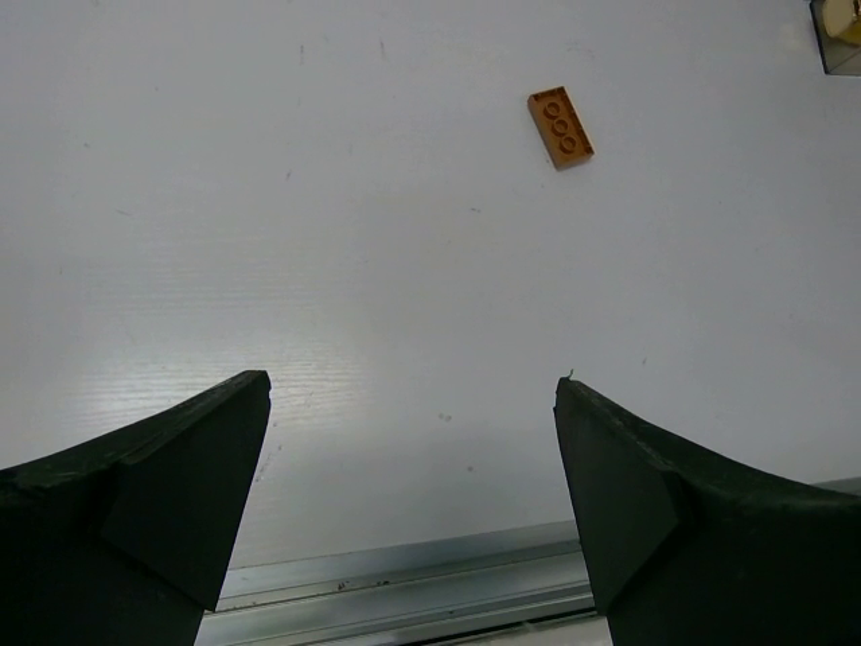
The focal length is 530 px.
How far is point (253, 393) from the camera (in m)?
0.138
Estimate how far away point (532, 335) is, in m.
0.399
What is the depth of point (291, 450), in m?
0.356
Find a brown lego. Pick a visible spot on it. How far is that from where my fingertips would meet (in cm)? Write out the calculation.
Where the fingertips would meet: pixel (409, 387), depth ~ 14.9 cm
Brown lego: pixel (552, 108), depth ~ 43.0 cm
Forward = object depth - fingertip depth = 43.0 - 14.9 = 28.1 cm
Right of the fingertips ~ 10.6 cm
Down from the fingertips ~ -19.6 cm
Total distance = sqrt(forward**2 + right**2 + down**2) = sqrt(28.1**2 + 10.6**2 + (-19.6)**2) = 35.9 cm
